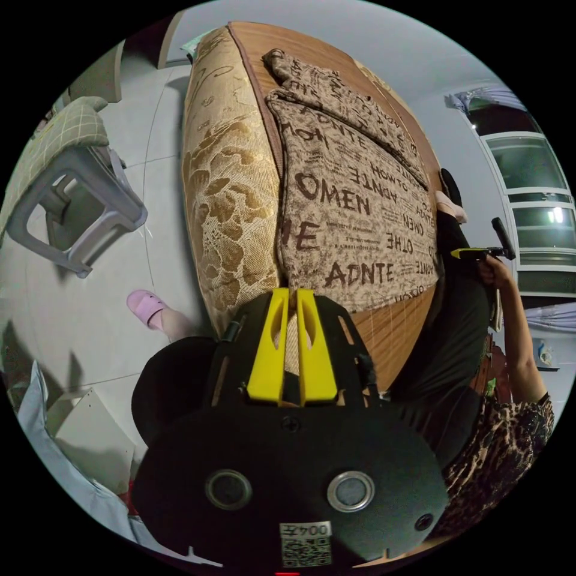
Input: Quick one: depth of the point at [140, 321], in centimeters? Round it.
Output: 53 cm.
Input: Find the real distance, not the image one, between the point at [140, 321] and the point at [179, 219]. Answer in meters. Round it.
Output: 0.46 m.
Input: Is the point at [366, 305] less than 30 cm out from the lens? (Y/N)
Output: Y.
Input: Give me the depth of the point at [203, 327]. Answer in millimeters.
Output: 661 mm.
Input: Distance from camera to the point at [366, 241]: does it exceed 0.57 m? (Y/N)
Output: N.
